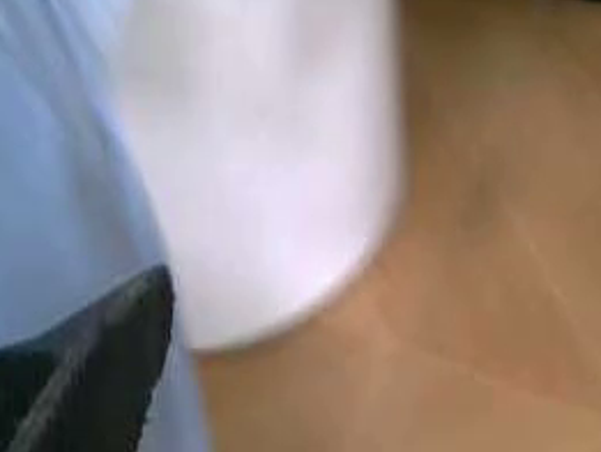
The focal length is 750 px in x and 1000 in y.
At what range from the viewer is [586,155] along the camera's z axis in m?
0.675

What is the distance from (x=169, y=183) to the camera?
55.7 centimetres

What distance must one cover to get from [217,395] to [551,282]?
0.928ft

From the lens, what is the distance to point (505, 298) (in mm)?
599

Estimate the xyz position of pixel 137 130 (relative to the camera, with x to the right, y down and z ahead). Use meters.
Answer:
(-0.109, -0.048, 0.534)

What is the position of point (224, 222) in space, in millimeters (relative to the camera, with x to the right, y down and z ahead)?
(-55, -1, 578)

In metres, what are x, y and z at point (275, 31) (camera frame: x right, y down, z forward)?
(-0.015, -0.098, 0.519)

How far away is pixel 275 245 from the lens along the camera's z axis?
598mm

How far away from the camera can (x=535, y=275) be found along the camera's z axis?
23.83 inches

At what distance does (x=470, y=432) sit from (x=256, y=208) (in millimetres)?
205

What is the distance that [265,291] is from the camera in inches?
24.23

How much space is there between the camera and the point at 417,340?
23.43 inches

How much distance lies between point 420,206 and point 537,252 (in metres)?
0.117

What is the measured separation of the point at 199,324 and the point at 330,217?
12.5cm

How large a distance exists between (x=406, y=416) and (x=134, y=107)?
255 millimetres

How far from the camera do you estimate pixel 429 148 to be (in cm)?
72.9

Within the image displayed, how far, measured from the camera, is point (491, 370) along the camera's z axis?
1.845 ft

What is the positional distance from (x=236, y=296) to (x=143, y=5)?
7.78 inches
